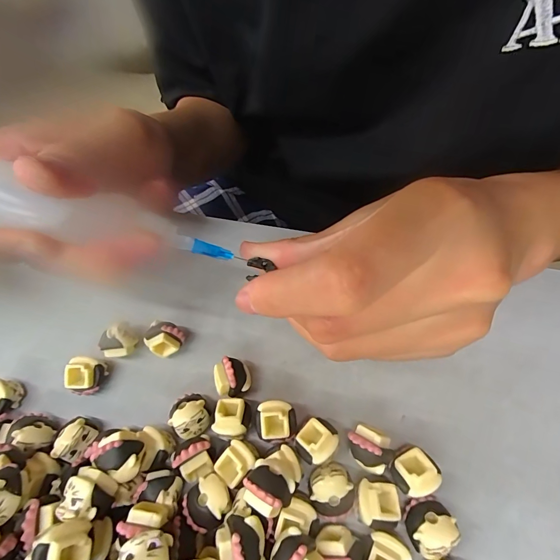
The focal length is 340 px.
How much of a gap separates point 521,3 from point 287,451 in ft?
0.73

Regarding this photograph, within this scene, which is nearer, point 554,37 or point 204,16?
point 554,37

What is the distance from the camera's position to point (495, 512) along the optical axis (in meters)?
0.12

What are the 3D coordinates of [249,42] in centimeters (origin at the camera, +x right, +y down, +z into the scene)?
(-2.1, -16.7, 23.8)

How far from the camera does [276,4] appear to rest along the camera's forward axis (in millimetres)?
204

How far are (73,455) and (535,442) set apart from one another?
0.18m

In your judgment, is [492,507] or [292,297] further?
[492,507]

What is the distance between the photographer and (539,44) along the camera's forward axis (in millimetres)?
160

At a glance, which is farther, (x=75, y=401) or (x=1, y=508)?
(x=75, y=401)

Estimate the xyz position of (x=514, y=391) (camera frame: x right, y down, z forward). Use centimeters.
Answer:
(9.9, 4.7, 14.4)

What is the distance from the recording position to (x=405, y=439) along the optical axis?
0.451ft

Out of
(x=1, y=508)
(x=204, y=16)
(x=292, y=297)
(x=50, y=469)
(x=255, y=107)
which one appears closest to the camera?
(x=292, y=297)

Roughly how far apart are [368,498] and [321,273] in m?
0.09

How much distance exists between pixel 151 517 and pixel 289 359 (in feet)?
0.26

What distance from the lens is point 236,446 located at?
0.429ft

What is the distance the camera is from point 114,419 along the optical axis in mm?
151

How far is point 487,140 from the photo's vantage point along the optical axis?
0.617 feet

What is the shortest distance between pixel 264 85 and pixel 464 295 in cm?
23.7

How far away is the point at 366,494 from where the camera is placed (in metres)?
0.12

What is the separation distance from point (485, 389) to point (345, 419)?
2.42 inches

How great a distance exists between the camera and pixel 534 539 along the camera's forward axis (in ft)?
0.39

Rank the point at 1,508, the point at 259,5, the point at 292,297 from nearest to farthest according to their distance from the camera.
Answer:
1. the point at 292,297
2. the point at 1,508
3. the point at 259,5

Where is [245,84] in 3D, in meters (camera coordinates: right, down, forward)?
(-0.028, -0.156, 0.272)
